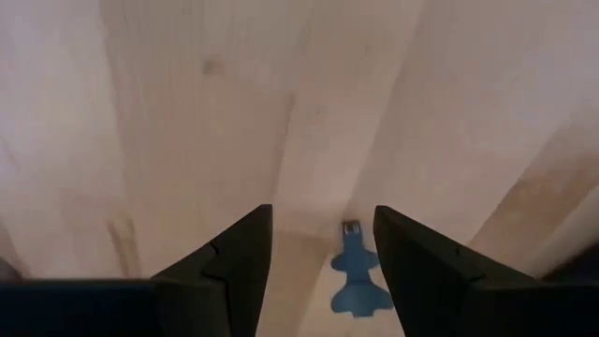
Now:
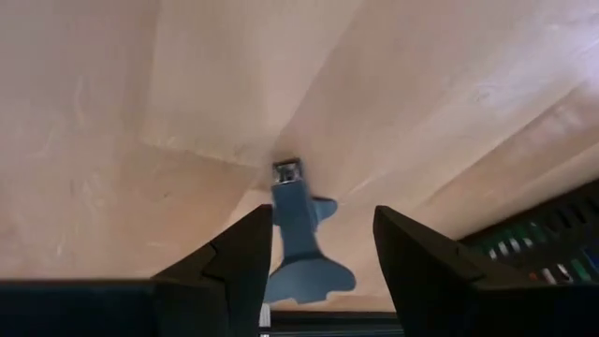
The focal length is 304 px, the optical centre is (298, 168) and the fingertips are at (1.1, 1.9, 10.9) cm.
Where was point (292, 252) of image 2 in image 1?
[352, 279]
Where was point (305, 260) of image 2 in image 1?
[359, 285]
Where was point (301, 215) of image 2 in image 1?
[361, 258]
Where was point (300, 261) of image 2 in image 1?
[356, 285]
